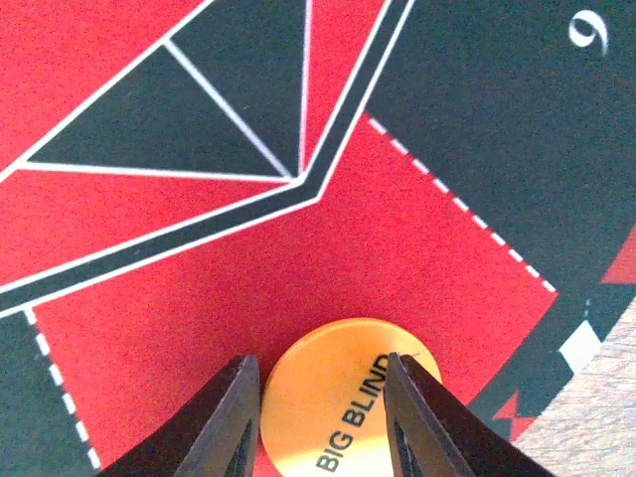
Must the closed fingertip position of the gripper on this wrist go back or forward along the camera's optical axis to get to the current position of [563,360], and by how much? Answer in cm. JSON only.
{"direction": "forward", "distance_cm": 2.1}

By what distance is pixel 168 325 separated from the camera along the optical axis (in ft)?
0.296

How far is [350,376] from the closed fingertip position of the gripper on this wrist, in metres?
0.007

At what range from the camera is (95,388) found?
0.089 meters

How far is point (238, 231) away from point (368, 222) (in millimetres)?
32

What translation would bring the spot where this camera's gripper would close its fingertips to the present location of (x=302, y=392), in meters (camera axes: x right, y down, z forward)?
(-0.005, 0.004, 0.001)

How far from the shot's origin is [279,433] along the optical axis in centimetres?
9.6

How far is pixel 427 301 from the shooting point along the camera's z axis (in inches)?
4.07

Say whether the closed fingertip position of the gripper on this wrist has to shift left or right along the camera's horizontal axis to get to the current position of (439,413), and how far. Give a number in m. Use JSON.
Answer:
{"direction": "right", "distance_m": 0.019}

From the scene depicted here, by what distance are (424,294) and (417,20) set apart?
0.225 feet

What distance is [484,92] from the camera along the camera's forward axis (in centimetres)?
9.9

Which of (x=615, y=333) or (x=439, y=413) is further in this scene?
(x=615, y=333)

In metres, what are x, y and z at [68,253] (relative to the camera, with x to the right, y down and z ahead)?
(-0.054, 0.003, 0.084)

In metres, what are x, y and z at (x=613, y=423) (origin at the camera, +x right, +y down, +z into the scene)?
(0.100, 0.062, 0.128)

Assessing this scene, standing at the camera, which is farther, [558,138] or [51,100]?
[558,138]

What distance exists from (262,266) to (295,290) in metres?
0.010

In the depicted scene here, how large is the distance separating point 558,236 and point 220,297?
0.311 feet

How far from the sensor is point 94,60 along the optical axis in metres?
0.080

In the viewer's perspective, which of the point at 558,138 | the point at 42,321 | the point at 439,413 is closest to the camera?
the point at 439,413

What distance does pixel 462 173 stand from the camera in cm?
10.1

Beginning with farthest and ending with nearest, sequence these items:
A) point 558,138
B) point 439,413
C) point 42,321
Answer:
point 558,138, point 42,321, point 439,413

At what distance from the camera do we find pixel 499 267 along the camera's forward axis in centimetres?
10.7

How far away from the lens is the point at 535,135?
4.09 inches

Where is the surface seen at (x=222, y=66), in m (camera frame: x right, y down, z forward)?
(-0.021, -0.038, 0.085)

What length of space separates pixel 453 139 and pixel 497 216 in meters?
0.024
